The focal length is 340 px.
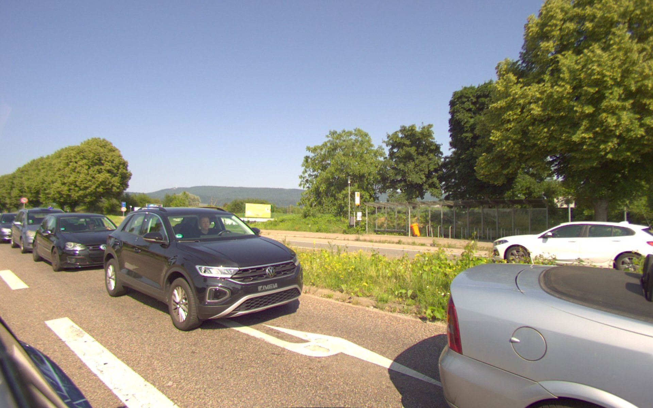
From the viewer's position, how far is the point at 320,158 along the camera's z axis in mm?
38162

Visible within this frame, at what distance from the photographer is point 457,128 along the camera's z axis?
29.7 metres

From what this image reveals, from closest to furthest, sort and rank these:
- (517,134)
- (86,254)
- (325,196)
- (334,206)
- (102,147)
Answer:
(86,254), (517,134), (325,196), (334,206), (102,147)

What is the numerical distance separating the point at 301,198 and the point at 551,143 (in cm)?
2435

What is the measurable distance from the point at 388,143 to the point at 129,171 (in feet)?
209

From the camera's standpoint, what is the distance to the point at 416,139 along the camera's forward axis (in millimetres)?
32252

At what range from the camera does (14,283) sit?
712cm

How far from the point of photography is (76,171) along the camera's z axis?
65768 millimetres

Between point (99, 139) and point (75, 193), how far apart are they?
14531 millimetres

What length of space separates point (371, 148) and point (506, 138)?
19.1 metres

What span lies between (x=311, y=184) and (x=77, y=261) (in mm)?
27916

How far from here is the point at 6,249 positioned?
14.4 meters

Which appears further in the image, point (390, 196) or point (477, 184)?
point (390, 196)

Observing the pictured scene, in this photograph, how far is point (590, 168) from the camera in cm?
1854

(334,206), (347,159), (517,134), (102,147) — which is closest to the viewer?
(517,134)

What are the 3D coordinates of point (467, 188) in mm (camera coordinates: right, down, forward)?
(12778, -1241, 29613)

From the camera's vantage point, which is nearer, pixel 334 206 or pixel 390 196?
pixel 390 196

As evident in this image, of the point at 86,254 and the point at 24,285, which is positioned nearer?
the point at 24,285

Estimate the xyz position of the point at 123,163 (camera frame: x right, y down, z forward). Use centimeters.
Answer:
(-4147, -813, 7099)

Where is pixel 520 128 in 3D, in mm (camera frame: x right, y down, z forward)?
(10926, -3952, 18608)

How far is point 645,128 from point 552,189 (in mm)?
20603

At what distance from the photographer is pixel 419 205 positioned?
26.1 metres

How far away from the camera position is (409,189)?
3264 centimetres
